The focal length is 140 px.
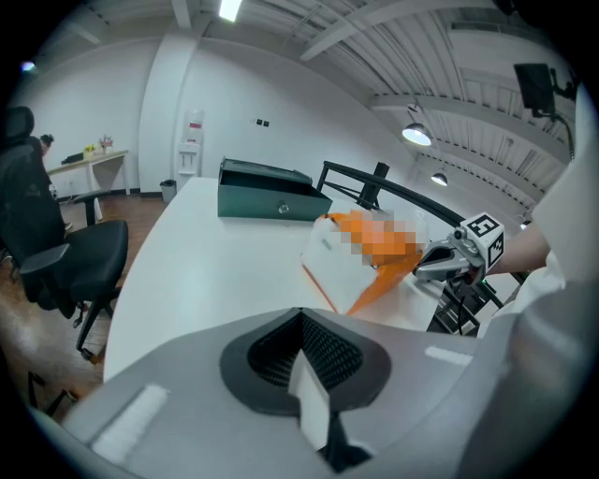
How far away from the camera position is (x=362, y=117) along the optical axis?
6.815ft

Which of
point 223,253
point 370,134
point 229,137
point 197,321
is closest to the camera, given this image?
point 197,321

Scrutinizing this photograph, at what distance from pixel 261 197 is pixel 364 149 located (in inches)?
129.22

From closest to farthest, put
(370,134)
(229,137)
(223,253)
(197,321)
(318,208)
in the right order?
1. (197,321)
2. (223,253)
3. (318,208)
4. (229,137)
5. (370,134)

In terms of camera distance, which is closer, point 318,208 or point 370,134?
point 318,208

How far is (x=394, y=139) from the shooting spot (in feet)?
8.56

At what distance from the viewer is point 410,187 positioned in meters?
3.53

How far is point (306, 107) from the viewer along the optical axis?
1725 mm

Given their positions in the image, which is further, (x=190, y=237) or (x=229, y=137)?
(x=229, y=137)

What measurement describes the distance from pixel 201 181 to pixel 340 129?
2738 mm

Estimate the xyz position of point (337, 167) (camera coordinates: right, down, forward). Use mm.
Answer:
(366, -687, 1258)

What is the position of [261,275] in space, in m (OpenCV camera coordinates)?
(-0.042, 0.041, 0.150)

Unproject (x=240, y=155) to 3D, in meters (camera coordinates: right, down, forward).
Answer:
(-0.890, -1.248, 1.849)

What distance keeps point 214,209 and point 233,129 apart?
2.14 meters

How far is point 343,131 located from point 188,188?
2.85 m

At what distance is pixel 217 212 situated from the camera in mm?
218

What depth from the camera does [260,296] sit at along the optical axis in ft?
0.42

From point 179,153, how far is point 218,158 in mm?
567

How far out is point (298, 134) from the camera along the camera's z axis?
195.8 centimetres

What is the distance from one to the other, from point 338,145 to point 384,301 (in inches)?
113.71

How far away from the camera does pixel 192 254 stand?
142 millimetres

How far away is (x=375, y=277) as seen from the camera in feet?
0.34
